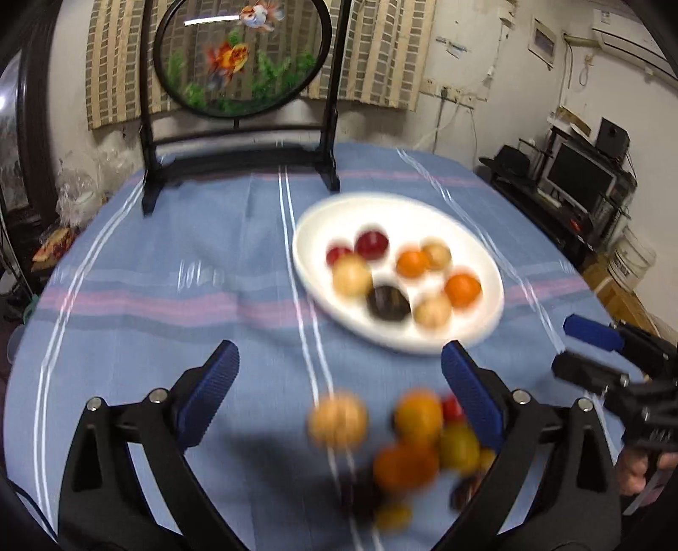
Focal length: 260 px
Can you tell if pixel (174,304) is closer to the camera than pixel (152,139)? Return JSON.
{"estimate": true}
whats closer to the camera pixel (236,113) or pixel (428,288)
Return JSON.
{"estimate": "pixel (428,288)"}
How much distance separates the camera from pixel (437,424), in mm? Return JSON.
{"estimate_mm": 155}
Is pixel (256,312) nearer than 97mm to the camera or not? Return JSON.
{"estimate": false}
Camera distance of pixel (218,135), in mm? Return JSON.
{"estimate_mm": 375}
